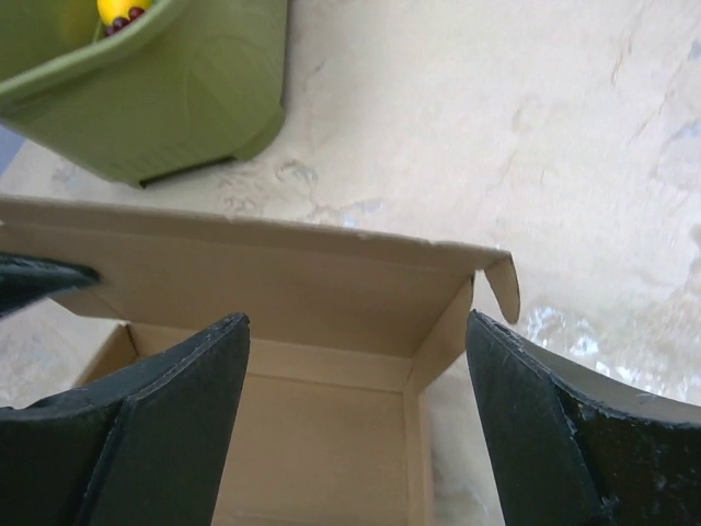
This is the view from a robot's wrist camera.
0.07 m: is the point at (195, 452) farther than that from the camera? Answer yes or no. yes
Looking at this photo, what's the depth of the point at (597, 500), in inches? 2.7 in
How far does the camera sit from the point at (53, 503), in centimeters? 5.9 cm
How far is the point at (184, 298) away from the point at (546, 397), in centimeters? 19.7 cm
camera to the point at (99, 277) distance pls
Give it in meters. 0.214 m
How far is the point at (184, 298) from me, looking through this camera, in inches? 9.1 in
